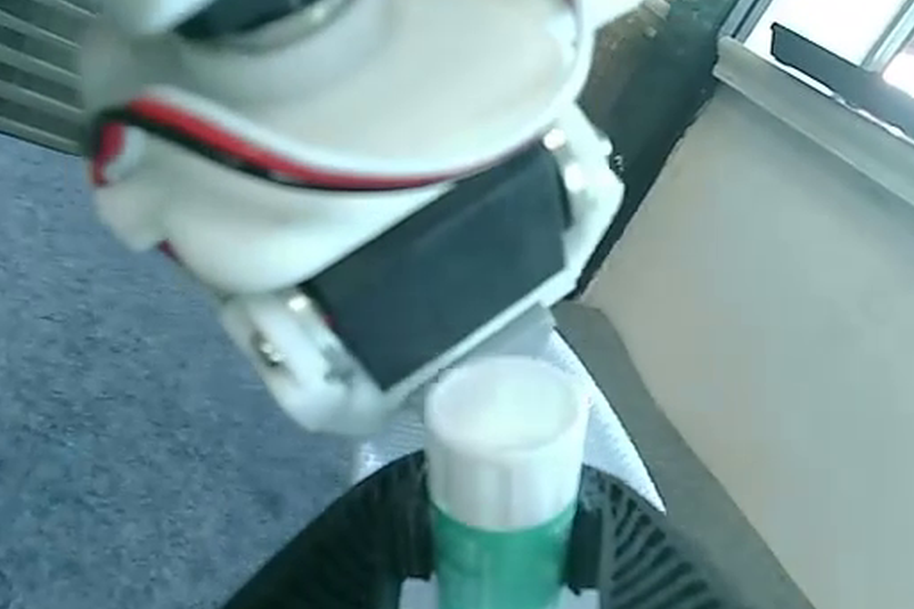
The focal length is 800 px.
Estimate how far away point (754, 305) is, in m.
0.663
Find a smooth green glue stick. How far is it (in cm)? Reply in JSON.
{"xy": [492, 583], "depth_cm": 11.2}
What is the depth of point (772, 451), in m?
0.615
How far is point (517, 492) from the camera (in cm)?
10.5
